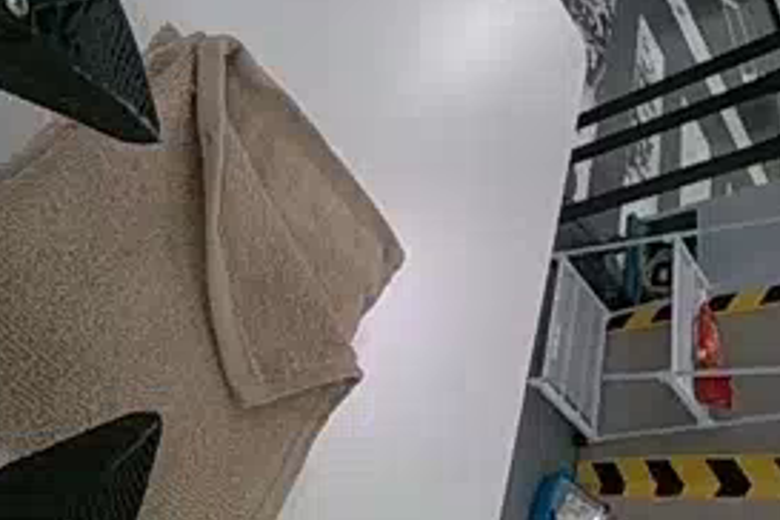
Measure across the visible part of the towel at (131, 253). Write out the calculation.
Physical size ≈ 18.2 cm
Endpoints: (7, 166), (339, 399)
Size in the image = sqrt((339 - 7)^2 + (399 - 166)^2) = 406 px
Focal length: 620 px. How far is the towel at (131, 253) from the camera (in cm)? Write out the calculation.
Distance from the camera = focal length * physical size / size in the image = 620 * 18.2 / 406 = 27.8 cm
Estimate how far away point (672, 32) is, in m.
4.671
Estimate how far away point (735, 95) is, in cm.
211.8
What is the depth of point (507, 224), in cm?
55.1
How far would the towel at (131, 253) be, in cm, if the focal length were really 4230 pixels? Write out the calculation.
Distance from the camera = focal length * physical size / size in the image = 4230 * 18.2 / 406 = 189.6 cm
